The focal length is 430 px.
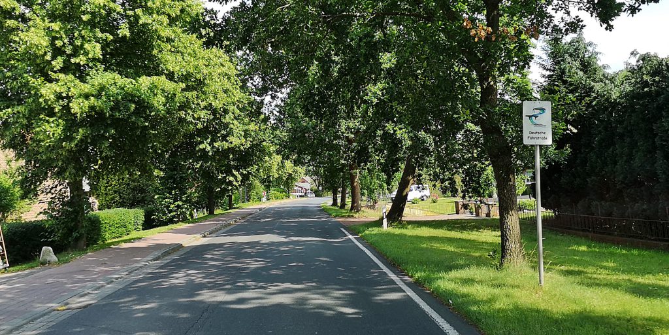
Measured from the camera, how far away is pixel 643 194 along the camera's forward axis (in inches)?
493

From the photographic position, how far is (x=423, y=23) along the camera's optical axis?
30.9 feet

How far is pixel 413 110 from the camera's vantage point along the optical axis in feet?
30.2

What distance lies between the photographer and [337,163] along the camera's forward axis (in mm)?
27453

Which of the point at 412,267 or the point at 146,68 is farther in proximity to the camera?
the point at 146,68

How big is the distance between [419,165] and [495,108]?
1167 centimetres

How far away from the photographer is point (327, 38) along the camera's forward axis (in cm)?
995

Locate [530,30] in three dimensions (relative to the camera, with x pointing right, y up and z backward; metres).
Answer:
(3.17, 2.21, -6.95)

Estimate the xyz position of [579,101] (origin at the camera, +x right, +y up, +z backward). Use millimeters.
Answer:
(9106, 2462, -15969)

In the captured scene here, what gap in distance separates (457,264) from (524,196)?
52.6m

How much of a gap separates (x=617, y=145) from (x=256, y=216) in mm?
26283

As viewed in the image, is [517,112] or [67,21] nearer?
[517,112]

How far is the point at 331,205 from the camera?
53875 millimetres

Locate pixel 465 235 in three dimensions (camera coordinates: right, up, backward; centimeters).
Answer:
(481, -249, -1581)

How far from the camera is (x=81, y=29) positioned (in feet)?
35.4

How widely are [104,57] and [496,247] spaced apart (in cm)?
1246

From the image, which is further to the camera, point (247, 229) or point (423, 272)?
point (247, 229)

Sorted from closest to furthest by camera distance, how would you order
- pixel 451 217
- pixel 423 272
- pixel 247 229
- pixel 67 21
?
pixel 423 272 → pixel 67 21 → pixel 247 229 → pixel 451 217

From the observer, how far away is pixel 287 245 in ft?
45.8

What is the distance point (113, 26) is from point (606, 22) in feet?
40.1

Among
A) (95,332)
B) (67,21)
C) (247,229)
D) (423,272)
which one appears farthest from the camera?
(247,229)

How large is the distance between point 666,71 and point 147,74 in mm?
15024

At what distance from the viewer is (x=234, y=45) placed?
8.85 metres
